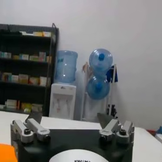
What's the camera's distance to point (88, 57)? Depth: 2.042 m.
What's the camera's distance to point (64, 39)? Depth: 2.029 m.
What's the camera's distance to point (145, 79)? Depth: 2.056 m.
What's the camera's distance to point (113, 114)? Depth: 1.946 m.
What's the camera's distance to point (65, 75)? Depth: 1.765 m.
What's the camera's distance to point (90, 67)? Depth: 1.780 m.
